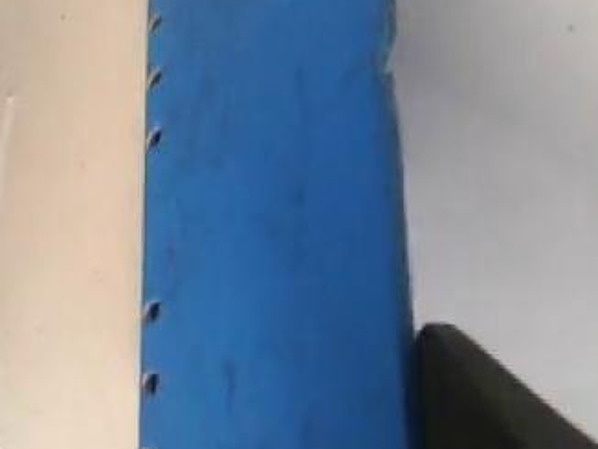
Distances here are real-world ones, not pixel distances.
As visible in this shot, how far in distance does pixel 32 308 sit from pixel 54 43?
0.125 meters

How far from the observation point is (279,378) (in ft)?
0.472

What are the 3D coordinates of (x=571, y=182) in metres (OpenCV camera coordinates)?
(0.051, -0.008, 0.177)

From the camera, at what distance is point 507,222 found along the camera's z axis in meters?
0.188

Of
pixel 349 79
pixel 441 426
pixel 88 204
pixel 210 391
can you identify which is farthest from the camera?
pixel 88 204

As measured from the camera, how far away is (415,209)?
0.208 meters

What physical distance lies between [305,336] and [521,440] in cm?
5.0

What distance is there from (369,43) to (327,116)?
0.57 inches

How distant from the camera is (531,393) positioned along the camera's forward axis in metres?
0.103

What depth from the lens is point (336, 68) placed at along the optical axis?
13.7 cm

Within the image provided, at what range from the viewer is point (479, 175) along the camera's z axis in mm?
195

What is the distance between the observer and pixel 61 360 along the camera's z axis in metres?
0.352

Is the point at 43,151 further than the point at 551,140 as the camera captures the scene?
Yes

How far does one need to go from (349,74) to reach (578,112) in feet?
0.208

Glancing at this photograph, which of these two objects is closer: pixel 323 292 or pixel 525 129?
pixel 323 292

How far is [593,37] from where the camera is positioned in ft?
0.580

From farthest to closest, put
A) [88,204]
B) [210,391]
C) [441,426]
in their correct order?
1. [88,204]
2. [210,391]
3. [441,426]

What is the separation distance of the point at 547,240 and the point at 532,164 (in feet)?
0.052

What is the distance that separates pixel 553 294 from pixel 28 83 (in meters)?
0.321

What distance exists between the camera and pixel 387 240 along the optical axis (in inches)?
4.72

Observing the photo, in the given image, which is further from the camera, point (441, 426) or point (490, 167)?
point (490, 167)

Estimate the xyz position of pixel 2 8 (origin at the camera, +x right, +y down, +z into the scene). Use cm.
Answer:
(-16.4, -12.0, 48.3)

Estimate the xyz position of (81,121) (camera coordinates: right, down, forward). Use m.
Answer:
(-0.091, -0.043, 0.371)
